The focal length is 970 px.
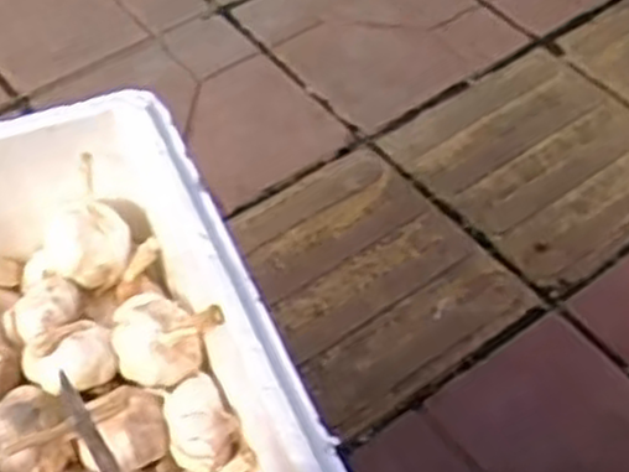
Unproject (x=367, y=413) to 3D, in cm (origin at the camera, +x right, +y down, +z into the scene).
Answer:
(5.1, 17.2, 95.3)

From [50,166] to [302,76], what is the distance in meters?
0.687

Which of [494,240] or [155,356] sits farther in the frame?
[494,240]

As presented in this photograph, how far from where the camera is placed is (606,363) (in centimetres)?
103.0

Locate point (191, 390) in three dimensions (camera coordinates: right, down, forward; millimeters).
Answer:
(-75, 94, 589)

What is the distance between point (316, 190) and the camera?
3.765ft

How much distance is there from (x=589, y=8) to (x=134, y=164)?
3.111ft

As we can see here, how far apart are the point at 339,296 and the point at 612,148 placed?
422mm

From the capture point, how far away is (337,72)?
1.288 metres

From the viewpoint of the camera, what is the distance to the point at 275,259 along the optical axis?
3.560 ft

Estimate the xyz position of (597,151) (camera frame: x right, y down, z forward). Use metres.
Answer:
(0.349, -0.104, 1.226)

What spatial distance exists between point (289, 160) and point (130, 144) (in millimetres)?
560

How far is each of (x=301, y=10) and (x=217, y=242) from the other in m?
0.874

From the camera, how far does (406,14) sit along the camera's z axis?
138.0 cm

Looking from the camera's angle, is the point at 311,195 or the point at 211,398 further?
the point at 311,195

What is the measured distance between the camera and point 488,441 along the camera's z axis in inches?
37.72

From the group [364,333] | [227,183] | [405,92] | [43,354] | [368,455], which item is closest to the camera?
[43,354]

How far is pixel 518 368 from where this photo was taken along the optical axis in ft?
3.343

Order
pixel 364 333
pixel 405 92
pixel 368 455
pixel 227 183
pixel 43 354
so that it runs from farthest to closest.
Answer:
pixel 405 92, pixel 227 183, pixel 364 333, pixel 368 455, pixel 43 354

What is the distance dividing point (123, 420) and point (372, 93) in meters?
0.786

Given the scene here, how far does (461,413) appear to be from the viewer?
3.185ft

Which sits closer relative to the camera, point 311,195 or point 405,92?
point 311,195

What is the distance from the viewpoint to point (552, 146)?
1235 millimetres
